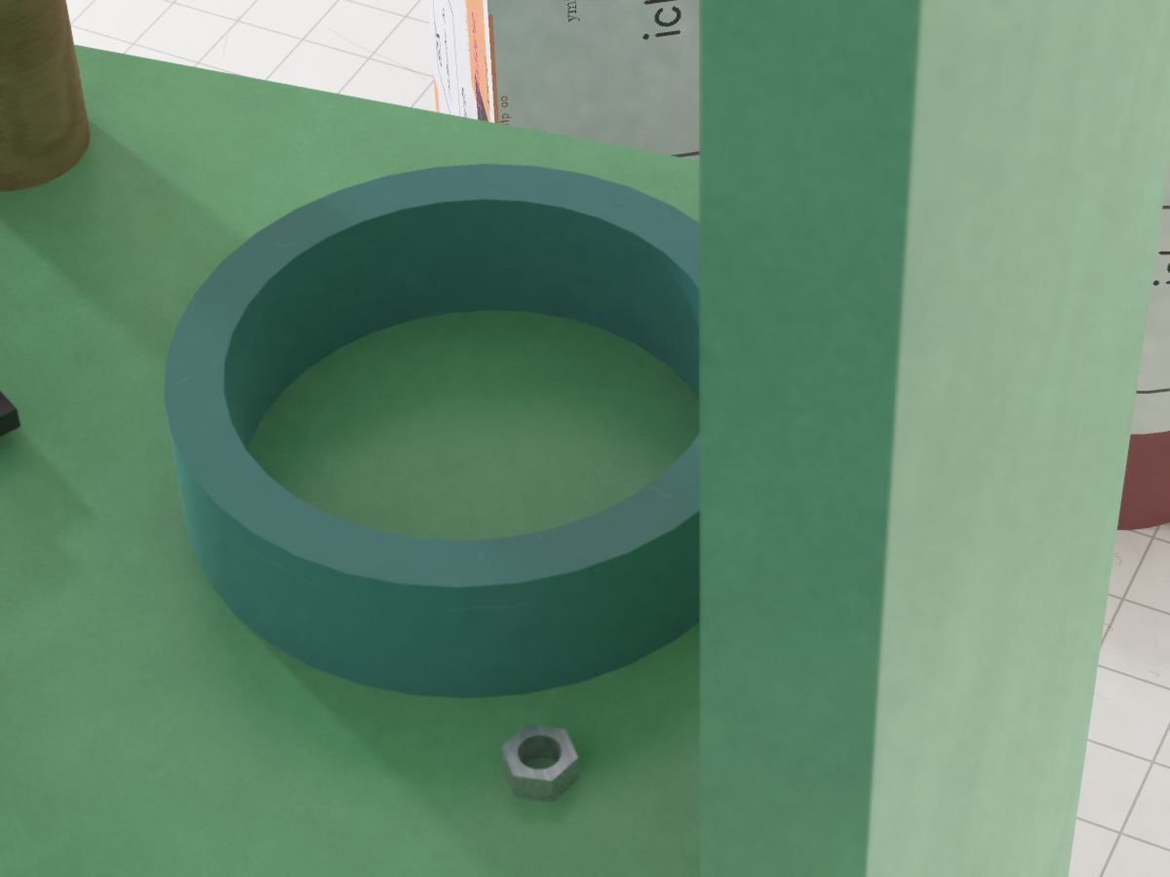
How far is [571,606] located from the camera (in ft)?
1.398

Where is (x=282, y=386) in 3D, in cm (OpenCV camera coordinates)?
(-4.9, -0.8, 48.4)

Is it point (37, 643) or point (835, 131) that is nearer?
point (835, 131)

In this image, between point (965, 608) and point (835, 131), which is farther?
point (965, 608)

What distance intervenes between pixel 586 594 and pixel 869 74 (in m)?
0.201

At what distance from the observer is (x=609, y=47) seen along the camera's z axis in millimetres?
819

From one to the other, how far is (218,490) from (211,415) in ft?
0.053

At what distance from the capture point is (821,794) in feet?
0.967

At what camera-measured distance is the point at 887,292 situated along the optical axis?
24.7 centimetres

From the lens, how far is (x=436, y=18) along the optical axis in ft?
3.143

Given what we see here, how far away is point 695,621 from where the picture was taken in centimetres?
44.5

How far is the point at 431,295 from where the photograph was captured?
49.3 cm

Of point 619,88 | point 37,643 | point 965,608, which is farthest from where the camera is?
point 619,88

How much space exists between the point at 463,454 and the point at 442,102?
525 mm

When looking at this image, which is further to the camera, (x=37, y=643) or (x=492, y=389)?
(x=492, y=389)

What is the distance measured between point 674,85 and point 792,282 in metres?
0.590

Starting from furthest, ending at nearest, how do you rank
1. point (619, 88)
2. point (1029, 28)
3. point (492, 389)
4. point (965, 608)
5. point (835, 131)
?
point (619, 88) > point (492, 389) > point (965, 608) > point (1029, 28) > point (835, 131)

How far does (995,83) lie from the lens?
27.4cm

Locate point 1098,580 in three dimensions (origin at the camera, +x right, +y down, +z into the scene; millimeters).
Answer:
(92, 25, 533)

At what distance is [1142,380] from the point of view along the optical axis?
0.842 metres

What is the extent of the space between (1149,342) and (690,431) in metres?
0.384

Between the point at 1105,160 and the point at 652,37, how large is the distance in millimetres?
441

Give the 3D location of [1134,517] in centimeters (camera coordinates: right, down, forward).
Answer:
(16.2, 2.3, 88.1)
